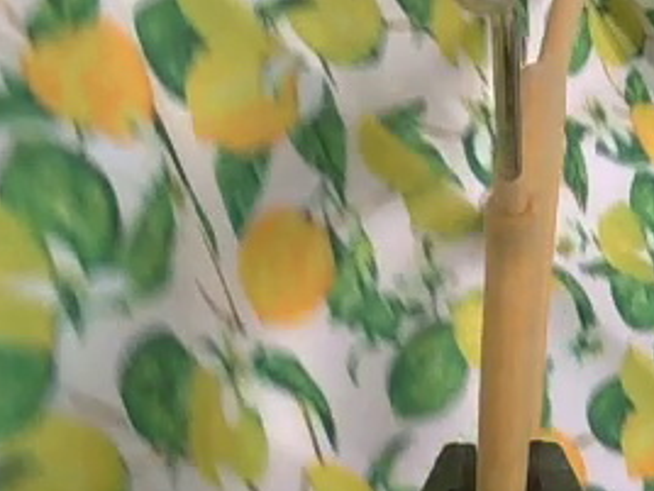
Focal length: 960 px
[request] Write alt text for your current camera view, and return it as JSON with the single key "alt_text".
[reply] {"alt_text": "A tan rod with a metal piece near its top, seen by a dark gripper against a fruit-and-leaf patterned surface."}
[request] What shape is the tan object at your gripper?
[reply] Long, thin and rod-like
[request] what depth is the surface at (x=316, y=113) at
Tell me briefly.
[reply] Around 0.225 m.
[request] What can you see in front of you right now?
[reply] I see a long tan stick-like object with a metal piece at its upper end, held upright near my dark gripper tips in front of a white surface printed with citrus fruits and green leaves.
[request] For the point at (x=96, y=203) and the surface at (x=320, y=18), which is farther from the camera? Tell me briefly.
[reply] I'd go with the surface at (x=320, y=18).
